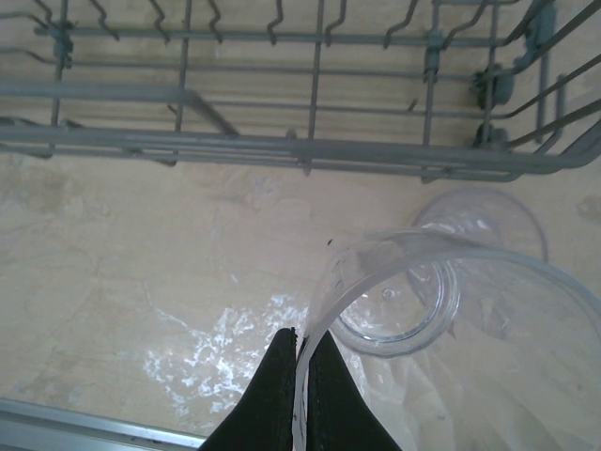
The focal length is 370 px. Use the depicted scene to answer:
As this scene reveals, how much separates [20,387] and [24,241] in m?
0.14

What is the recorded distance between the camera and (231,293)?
1.065ft

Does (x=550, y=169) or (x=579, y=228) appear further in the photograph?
(x=579, y=228)

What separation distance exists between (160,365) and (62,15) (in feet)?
1.08

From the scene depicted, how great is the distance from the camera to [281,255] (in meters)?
0.32

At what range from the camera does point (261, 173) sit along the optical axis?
325mm

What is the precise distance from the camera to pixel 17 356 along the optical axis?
0.34 metres

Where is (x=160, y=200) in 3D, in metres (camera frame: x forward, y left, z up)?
(0.333, 0.125, 0.020)

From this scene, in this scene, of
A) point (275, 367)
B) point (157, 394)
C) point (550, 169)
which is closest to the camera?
point (275, 367)

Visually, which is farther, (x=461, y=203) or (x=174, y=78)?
(x=174, y=78)

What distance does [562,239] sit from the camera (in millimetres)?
301

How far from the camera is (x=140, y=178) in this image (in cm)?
33.5

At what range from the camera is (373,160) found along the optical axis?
174mm

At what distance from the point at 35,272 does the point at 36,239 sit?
3.1 cm

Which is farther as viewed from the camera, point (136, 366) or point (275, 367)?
point (136, 366)

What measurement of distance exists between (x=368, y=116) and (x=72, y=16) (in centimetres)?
29.1

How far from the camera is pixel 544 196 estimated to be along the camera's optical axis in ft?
1.00

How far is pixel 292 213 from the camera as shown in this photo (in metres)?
0.32

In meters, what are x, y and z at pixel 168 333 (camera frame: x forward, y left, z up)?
(0.328, 0.116, -0.098)

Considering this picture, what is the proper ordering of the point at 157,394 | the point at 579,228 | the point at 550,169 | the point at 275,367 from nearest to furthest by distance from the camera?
the point at 275,367
the point at 550,169
the point at 579,228
the point at 157,394

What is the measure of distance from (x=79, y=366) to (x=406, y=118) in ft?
1.20

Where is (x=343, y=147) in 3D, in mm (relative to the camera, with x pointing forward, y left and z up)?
(165, -20, 34)

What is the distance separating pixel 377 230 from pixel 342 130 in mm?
92
